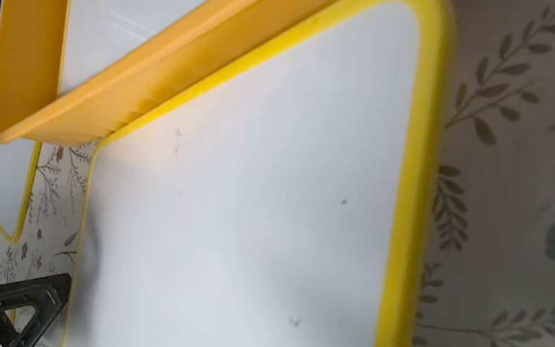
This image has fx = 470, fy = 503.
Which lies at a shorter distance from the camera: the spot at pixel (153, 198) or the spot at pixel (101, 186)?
spot at pixel (153, 198)

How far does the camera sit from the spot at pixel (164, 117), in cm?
24.8

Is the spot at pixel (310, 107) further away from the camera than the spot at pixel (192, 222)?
no

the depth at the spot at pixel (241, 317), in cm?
16.9

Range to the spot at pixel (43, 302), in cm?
30.0

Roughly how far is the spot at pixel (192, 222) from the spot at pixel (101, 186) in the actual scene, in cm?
14.2

